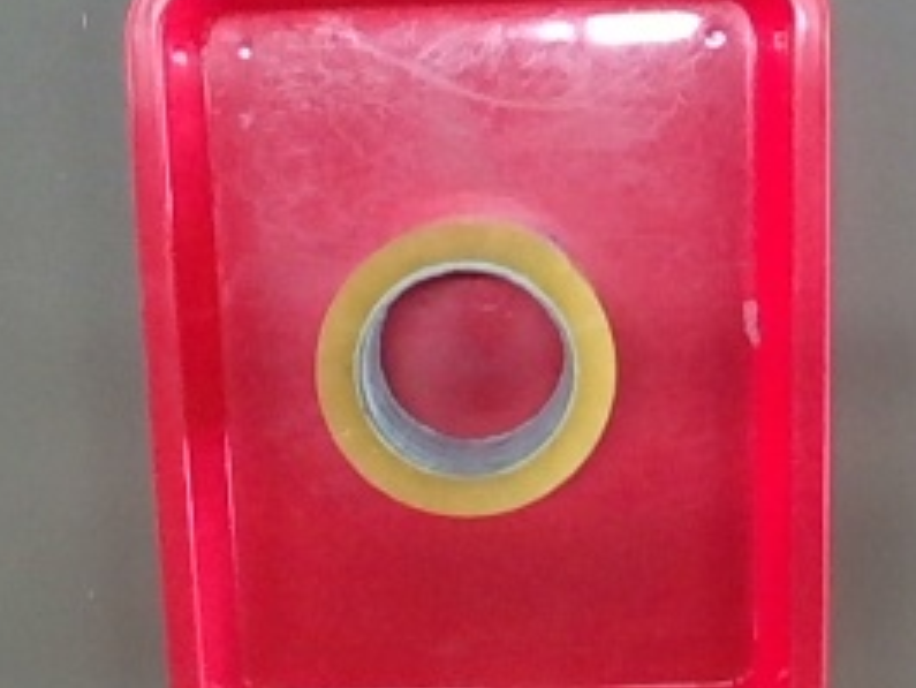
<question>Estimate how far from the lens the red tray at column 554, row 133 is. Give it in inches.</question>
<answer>21.1 inches.</answer>
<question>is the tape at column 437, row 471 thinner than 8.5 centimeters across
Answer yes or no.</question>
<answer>No.</answer>
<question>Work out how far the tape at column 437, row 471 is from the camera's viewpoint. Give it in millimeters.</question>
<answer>505 millimeters.</answer>
